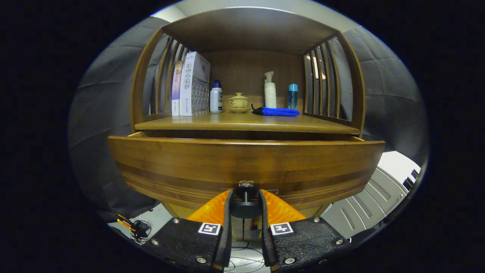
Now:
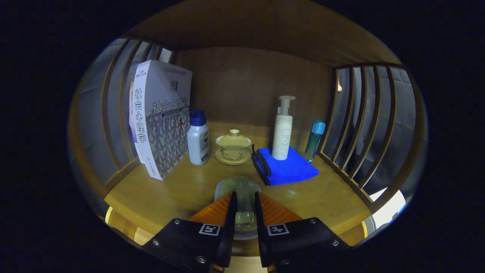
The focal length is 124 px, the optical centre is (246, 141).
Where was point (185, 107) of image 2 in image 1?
[207, 83]
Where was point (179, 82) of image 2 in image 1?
[205, 68]
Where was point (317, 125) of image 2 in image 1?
[291, 85]
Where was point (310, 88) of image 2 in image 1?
[286, 70]
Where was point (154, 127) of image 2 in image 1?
[194, 82]
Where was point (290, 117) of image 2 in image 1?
[273, 83]
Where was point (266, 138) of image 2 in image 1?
[261, 103]
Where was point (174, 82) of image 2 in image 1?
[203, 66]
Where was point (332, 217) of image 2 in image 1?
[313, 125]
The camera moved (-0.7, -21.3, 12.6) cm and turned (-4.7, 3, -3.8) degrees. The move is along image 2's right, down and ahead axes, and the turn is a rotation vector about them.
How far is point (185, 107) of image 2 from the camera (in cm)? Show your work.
Match in image 1: (207, 83)
Lens distortion: too large to triangulate
Estimated depth ≈ 26.5 cm
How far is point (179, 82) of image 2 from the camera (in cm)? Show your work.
Match in image 1: (205, 68)
Lens distortion: too large to triangulate
Estimated depth ≈ 20.9 cm
